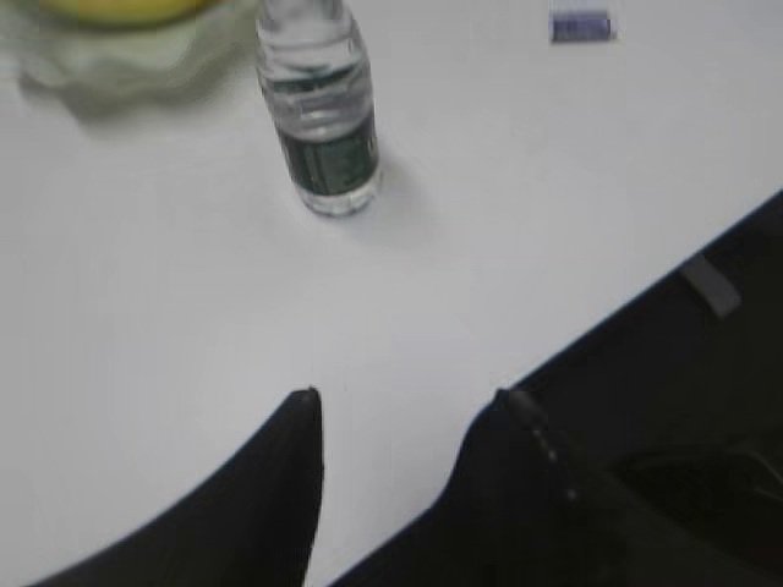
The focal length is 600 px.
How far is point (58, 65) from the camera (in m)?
0.43
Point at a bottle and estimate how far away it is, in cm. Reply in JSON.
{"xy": [313, 64], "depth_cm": 28.4}
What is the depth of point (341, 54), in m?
0.29
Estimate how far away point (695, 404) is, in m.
1.05
